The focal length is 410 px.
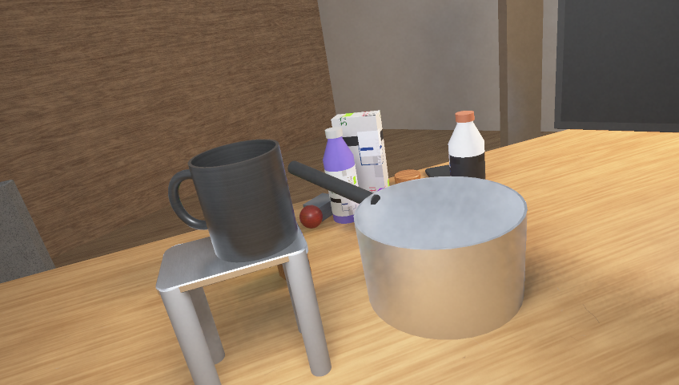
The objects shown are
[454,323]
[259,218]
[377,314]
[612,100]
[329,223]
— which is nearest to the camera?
[259,218]

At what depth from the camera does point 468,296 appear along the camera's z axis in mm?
425

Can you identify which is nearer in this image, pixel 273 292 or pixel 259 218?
pixel 259 218

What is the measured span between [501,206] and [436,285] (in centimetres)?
17.3

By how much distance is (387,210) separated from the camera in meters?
0.584

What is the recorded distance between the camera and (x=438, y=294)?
0.427 metres

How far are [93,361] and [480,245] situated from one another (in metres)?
0.483

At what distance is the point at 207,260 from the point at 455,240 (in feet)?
1.201

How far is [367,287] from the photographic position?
20.27 inches

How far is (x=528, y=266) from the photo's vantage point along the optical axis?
548mm

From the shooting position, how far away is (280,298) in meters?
0.570

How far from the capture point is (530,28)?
6.916 ft

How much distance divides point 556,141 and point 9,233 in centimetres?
200.2

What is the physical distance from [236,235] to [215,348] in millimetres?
177

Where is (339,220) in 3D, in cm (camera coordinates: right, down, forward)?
(0.1, 5.2, 75.8)

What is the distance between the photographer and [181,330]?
0.369 meters

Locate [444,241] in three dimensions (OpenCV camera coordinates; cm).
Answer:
(15.7, 7.3, 61.5)

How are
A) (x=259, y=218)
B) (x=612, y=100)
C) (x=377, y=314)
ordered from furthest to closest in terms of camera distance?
(x=612, y=100)
(x=377, y=314)
(x=259, y=218)

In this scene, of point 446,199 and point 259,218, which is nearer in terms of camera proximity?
point 259,218

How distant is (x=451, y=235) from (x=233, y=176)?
372 millimetres

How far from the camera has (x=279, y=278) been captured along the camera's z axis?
61.9 cm

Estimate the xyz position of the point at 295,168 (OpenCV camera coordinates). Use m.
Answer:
(-0.069, -0.039, 0.651)
